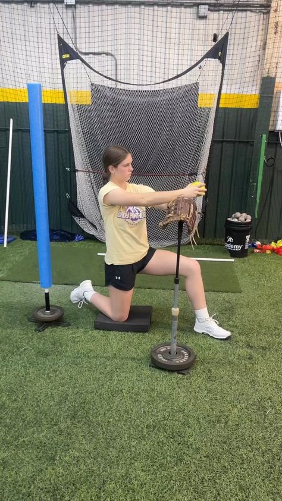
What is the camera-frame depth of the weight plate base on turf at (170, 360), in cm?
228.5
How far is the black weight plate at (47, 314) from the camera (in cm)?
280.5
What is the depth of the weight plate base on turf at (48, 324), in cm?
277.5
